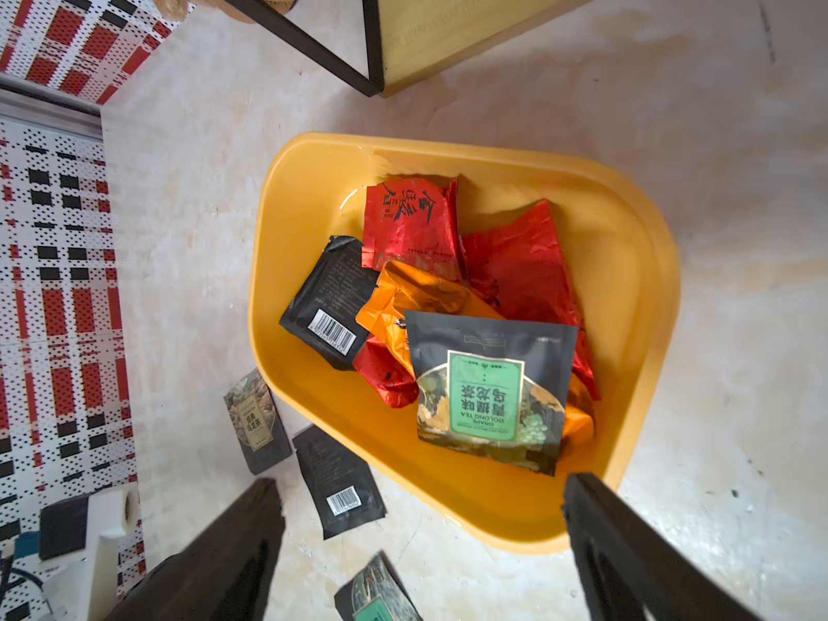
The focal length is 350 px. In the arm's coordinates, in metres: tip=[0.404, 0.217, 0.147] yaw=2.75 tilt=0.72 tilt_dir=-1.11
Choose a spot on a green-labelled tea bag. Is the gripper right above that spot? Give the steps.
Green-labelled tea bag: pixel (485, 393)
Where the gripper would land: (526, 412)
Offset right in the image ≈ -0.020 m
Offset up in the image ≈ 0.008 m
Image right, in the arm's axes = (cos(yaw), sin(yaw)) = (cos(2.75), sin(2.75)) = (-0.924, 0.382)
Image up, in the arm's axes = (-sin(yaw), cos(yaw)) = (-0.382, -0.924)
Move = offset right × image right + offset up × image up = -0.020 × (-0.924, 0.382) + 0.008 × (-0.382, -0.924) = (0.015, -0.015) m
Target = tip + move = (0.404, 0.217) + (0.015, -0.015) = (0.419, 0.202) m
Length of the move = √(0.015² + (-0.015)²) = 0.021 m
Lined up (within 0.02 m)? 0.021 ≥ 0.02, so no
